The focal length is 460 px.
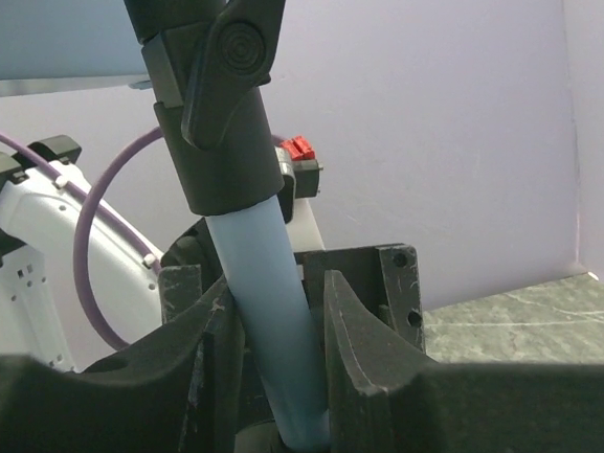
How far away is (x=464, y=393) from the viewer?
0.103ft

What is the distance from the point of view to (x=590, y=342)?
58.7cm

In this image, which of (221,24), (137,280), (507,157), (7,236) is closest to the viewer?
(221,24)

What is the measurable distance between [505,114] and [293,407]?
68.8 cm

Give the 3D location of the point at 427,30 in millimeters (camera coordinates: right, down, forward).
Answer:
(183, -285, 654)

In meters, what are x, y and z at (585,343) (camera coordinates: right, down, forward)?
(0.369, 0.152, 0.586)

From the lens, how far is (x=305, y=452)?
0.14 metres

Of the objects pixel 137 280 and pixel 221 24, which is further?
pixel 137 280

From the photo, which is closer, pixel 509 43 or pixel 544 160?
pixel 509 43

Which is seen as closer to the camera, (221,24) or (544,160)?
(221,24)

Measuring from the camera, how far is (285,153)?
0.848 ft

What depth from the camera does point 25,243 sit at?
1.306 feet

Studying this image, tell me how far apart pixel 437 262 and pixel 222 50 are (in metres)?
0.73

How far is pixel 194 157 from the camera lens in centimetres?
10.6

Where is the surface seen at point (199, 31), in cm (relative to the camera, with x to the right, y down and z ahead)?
(-2.2, -4.2, 9.7)

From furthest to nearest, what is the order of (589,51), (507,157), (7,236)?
1. (507,157)
2. (589,51)
3. (7,236)

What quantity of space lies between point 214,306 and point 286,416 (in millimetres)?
45

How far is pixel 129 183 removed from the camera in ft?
2.34

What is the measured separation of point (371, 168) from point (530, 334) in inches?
13.05

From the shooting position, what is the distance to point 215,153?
104mm

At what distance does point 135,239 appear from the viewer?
0.38 metres

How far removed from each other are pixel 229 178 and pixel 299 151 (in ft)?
0.53
